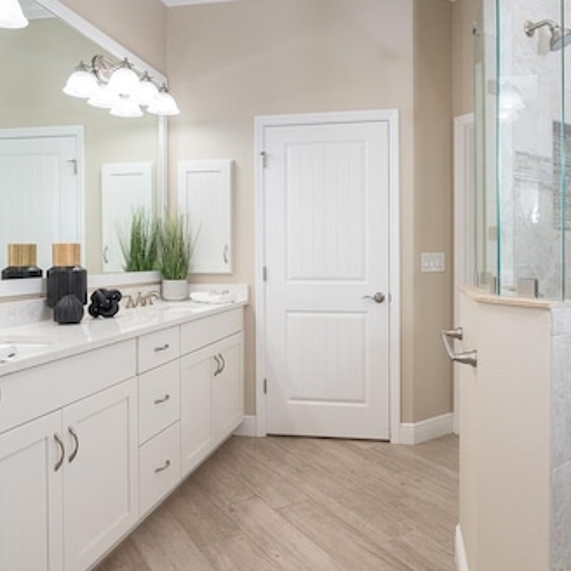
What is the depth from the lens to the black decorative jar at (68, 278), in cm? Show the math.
Edge pixels: (66, 242), (65, 324)
Actual size parallel to the image plane ≈ 36.3 cm
Size in pixels = √((66 - 65)² + (324 - 242)²) = 82 px
Focal length ≈ 470 px
Distance from the camera = focal length · actual size / size in pixels = 470 · 36.3 / 82 = 208.1 cm
